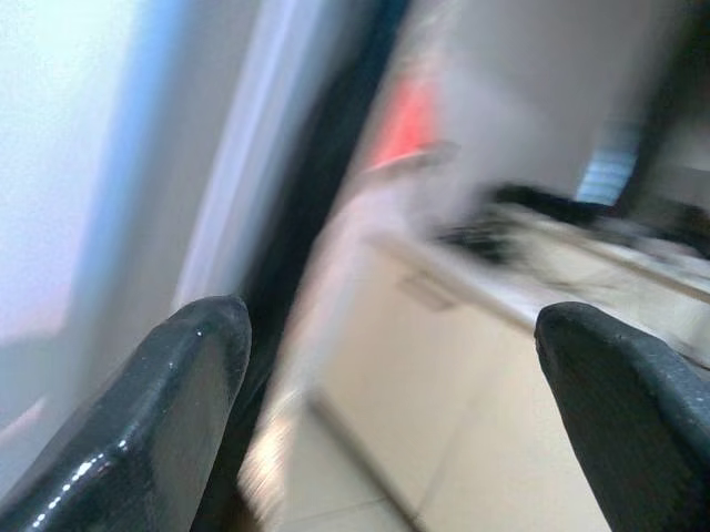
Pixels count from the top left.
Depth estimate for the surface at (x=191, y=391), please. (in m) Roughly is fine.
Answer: Estimated at 0.07m.
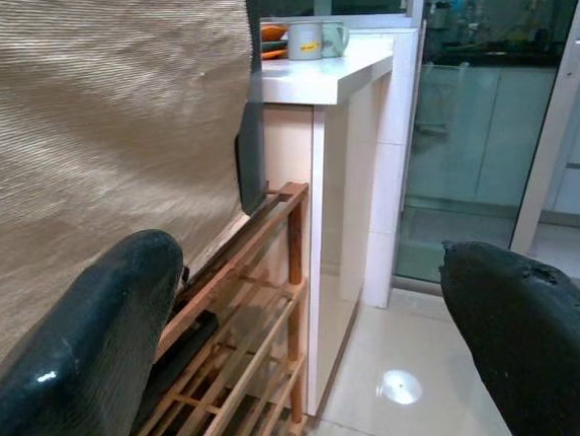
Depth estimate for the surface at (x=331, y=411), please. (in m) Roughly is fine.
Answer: Estimated at 0.96m.
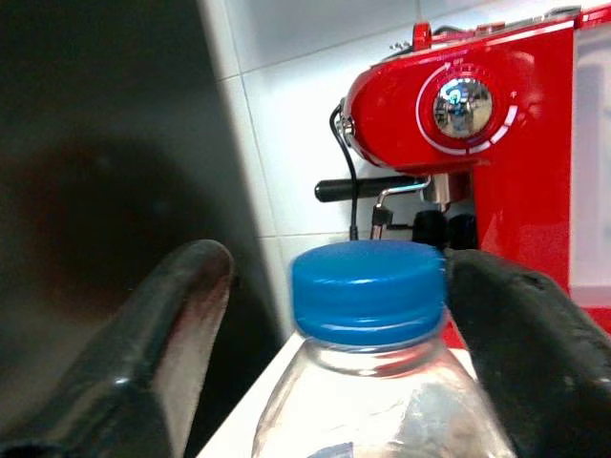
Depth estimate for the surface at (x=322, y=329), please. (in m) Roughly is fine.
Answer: Estimated at 0.08m.
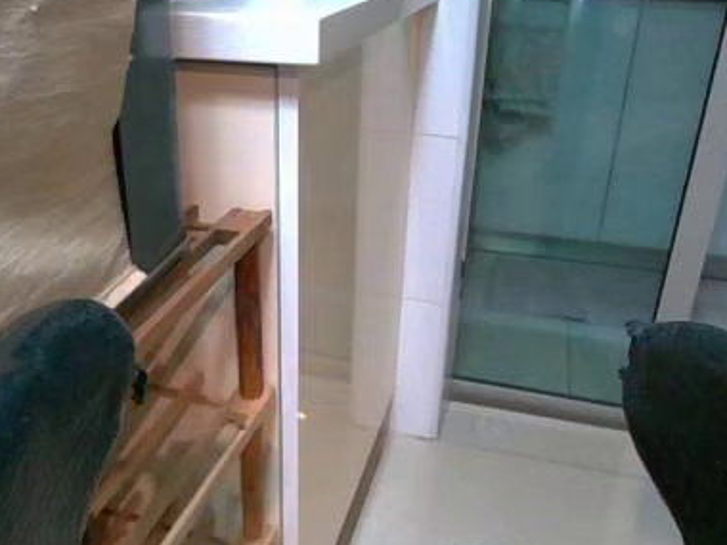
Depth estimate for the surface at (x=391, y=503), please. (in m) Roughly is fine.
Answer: Estimated at 1.17m.
